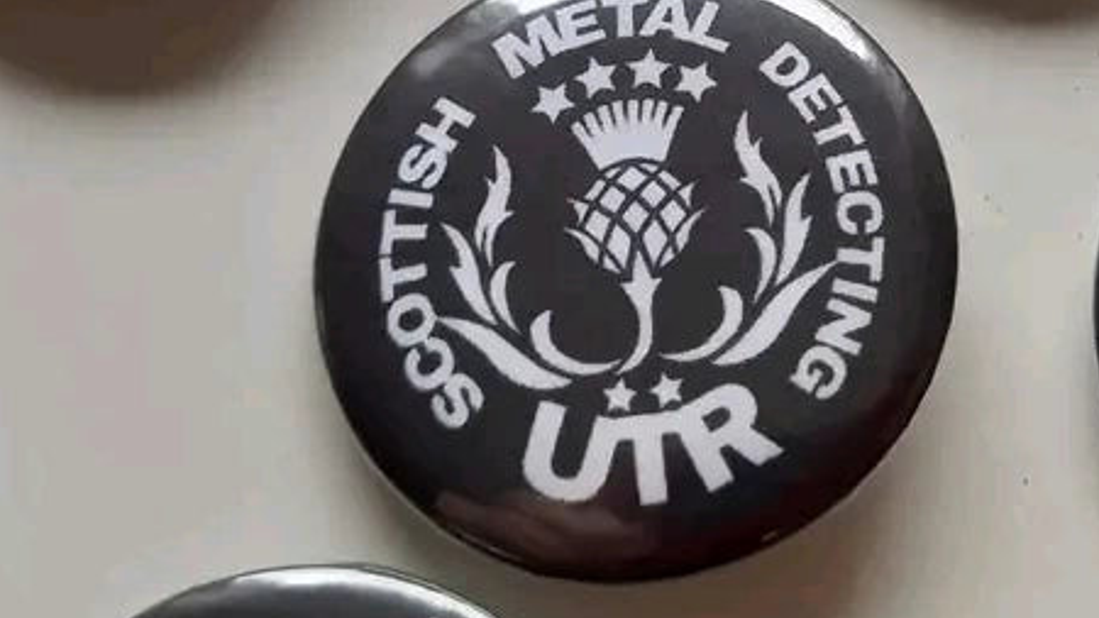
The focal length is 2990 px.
Query: How wide is the black button badge at x=636, y=267, so I know how far to open the claw?
Result: roughly 2.5 cm
Query: depth from camera for the black button badge at x=636, y=267
Result: roughly 11.6 cm
